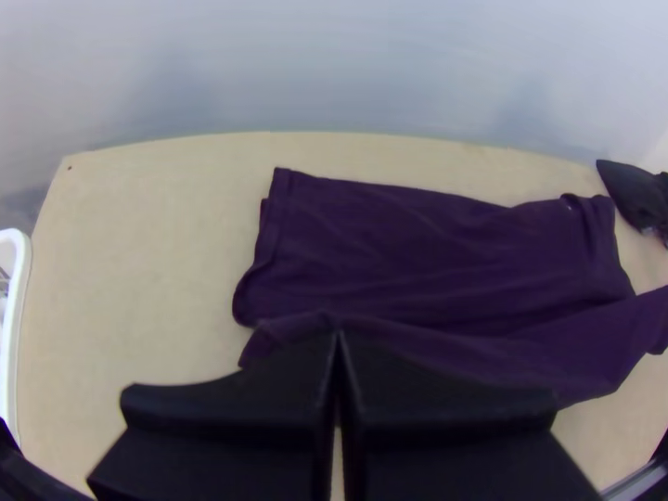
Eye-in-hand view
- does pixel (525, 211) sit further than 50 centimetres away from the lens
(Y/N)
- N.
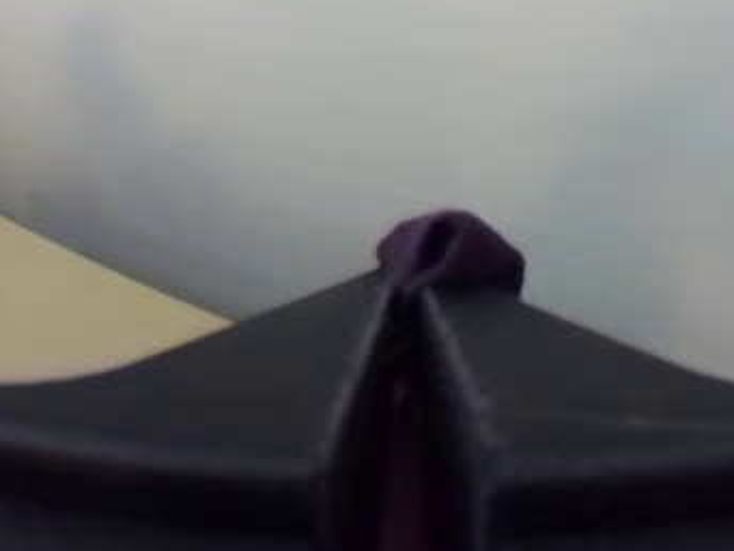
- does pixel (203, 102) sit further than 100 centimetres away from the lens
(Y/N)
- N.
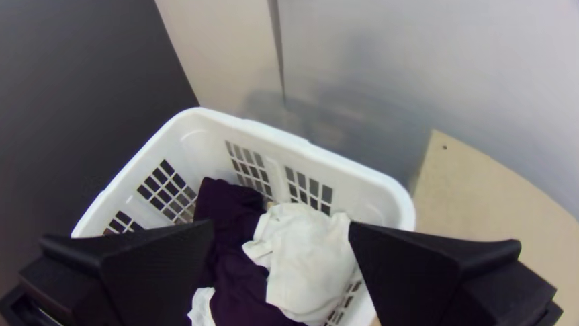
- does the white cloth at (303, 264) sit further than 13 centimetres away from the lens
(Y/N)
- Y.
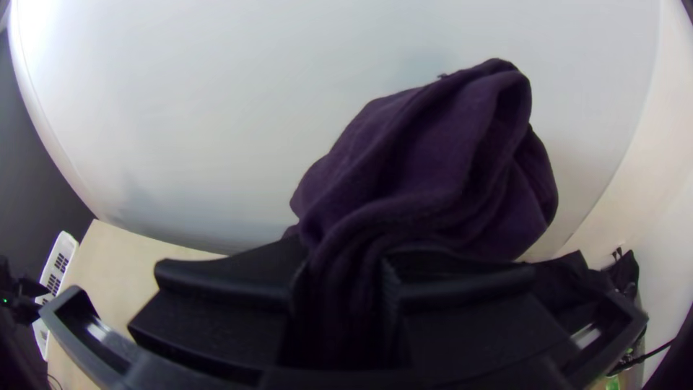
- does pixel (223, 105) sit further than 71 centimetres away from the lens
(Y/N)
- N.
